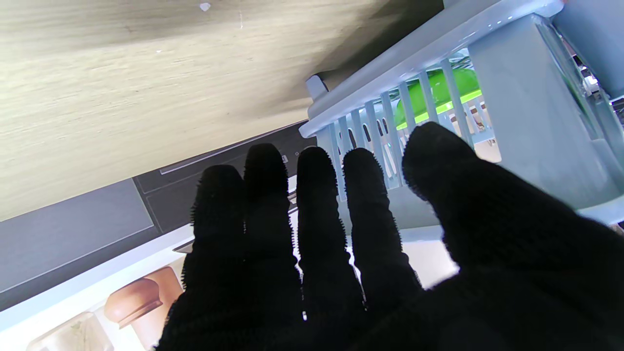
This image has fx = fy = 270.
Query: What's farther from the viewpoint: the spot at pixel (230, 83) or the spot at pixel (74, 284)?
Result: spot at pixel (74, 284)
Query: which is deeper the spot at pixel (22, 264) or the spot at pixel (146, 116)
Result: spot at pixel (22, 264)
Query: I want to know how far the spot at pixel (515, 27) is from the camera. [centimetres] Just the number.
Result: 17.4
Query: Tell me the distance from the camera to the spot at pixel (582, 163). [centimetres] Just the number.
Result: 15.0
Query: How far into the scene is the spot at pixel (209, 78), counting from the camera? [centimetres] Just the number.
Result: 23.2
